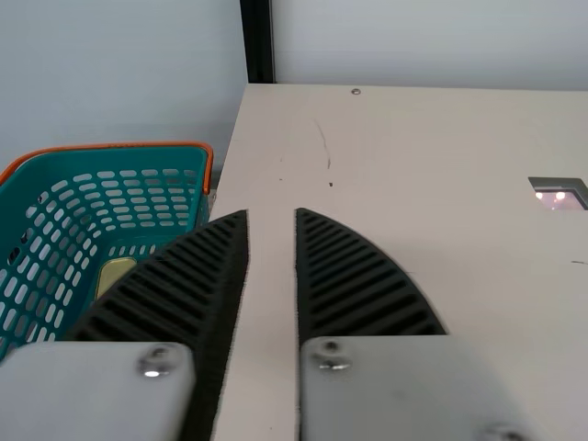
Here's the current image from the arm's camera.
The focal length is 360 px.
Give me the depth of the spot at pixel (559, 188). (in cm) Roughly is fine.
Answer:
40 cm
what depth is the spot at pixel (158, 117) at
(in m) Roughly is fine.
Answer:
0.67 m
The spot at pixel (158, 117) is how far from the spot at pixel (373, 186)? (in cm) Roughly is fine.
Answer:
46 cm
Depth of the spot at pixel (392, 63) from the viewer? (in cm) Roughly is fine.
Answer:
58 cm
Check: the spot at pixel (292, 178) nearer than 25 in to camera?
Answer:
yes
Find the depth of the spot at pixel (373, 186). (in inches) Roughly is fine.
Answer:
16 in
